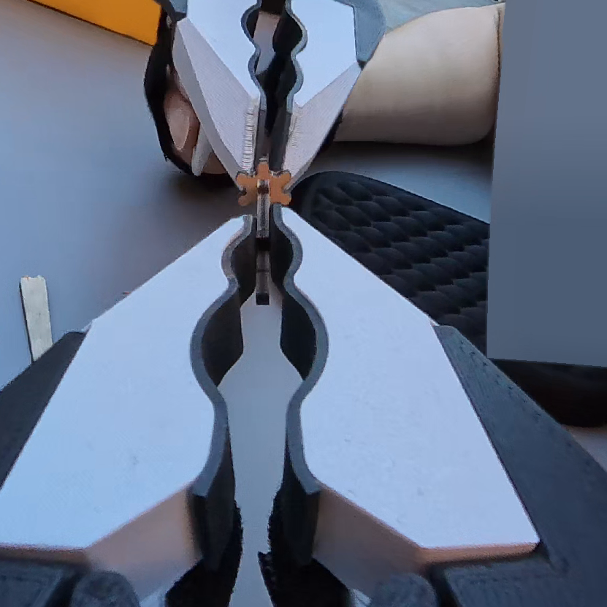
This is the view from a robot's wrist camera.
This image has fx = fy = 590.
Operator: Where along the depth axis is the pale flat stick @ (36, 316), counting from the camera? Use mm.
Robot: 199 millimeters, roughly.
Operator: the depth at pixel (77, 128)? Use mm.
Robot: Somewhere near 289 millimeters.
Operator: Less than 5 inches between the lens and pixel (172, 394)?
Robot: Yes.
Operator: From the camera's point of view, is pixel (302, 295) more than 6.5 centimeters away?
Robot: Yes.
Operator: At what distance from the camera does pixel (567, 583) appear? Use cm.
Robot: It's roughly 6.5 centimeters from the lens.
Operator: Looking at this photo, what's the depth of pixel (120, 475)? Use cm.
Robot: Around 7.2 centimeters.
